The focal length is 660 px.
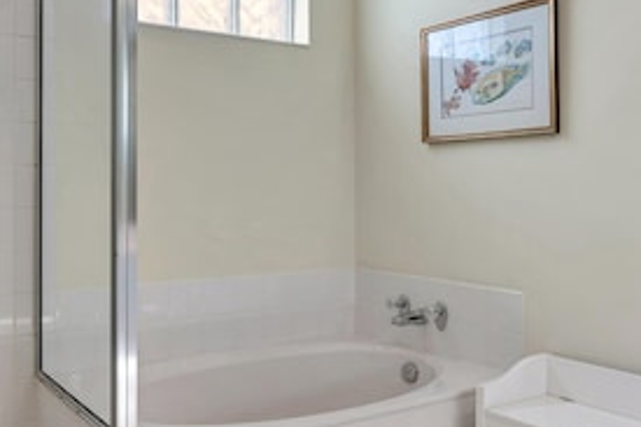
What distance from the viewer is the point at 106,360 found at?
5.69 ft

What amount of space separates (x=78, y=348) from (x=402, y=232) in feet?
4.95

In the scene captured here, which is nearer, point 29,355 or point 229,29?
point 29,355

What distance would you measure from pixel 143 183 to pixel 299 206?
2.51 ft

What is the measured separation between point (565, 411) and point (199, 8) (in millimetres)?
1996

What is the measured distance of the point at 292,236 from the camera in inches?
116

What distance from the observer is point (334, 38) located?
3071 millimetres

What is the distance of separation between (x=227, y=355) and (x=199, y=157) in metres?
0.80

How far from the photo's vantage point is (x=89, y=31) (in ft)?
6.08

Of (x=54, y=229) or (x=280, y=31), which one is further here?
(x=280, y=31)

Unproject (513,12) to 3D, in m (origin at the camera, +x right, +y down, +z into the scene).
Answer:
(0.67, -0.72, 2.51)

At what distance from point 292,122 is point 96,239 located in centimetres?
130

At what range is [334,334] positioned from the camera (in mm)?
3075

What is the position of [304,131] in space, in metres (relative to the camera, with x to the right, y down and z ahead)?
(-0.09, -0.36, 2.97)

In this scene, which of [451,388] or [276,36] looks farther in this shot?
[276,36]

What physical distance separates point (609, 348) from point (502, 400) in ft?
1.25

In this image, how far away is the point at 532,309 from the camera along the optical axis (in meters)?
2.50

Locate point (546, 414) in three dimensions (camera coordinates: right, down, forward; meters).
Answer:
(0.67, 0.61, 2.16)

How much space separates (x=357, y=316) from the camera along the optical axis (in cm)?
315

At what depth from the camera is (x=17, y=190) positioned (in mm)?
2162

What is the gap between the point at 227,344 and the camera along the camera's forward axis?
8.89 feet

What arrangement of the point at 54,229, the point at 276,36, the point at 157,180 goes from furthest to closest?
the point at 276,36
the point at 157,180
the point at 54,229

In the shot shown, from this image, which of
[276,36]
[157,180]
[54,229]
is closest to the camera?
[54,229]
